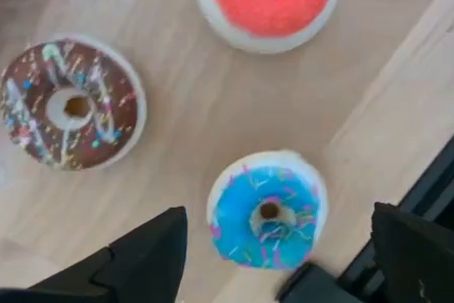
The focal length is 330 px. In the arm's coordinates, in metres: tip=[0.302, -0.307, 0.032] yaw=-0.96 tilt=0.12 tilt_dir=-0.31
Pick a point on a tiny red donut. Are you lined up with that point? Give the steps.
Tiny red donut: at (271, 14)
Going straight down, the gripper lands at: (267, 189)
Offset right in the image: about 0.001 m
Offset up in the image: about 0.063 m
Image right, in the arm's axes = (cos(yaw), sin(yaw)) = (cos(-0.96), sin(-0.96)) = (0.574, -0.819)
Image up, in the arm's axes = (-sin(yaw), cos(yaw)) = (0.819, 0.574)
Move = offset right * image right + offset up * image up = 0.001 * (0.574, -0.819) + 0.063 * (0.819, 0.574) = (0.052, 0.035) m
Goal = tip + move = (0.302, -0.307) + (0.052, 0.035) = (0.354, -0.272) m
Length of the move = sqrt(0.052^2 + 0.035^2) = 0.063 m
Lined up (within 0.02 m)? 0.063 >= 0.02, so no
